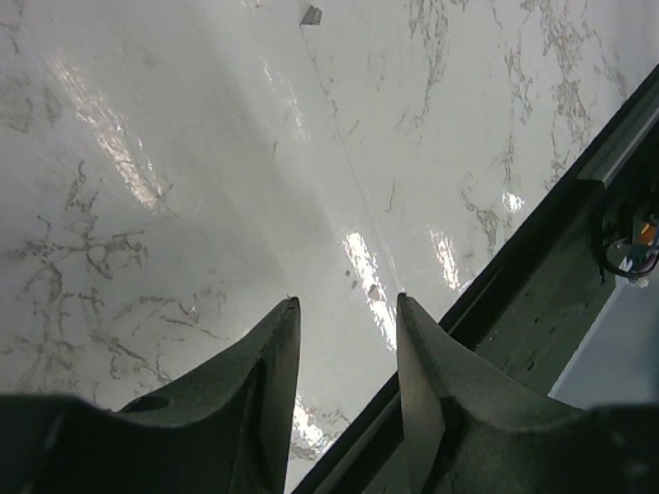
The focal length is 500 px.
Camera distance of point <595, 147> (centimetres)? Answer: 35.1
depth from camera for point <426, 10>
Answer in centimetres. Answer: 19.0
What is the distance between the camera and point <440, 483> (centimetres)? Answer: 7.3
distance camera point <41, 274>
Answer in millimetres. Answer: 122
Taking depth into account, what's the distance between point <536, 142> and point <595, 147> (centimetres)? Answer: 11.2
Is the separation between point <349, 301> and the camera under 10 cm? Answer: No.
